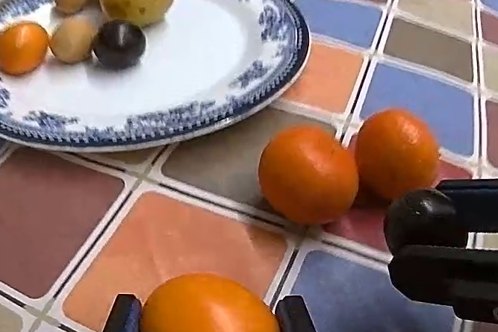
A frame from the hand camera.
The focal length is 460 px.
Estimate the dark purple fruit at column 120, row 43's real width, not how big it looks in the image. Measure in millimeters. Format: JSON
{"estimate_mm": 30}
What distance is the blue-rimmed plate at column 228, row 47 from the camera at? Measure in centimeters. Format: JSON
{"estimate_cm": 26.7}
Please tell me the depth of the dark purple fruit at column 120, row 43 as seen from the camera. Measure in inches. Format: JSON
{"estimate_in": 9.5}
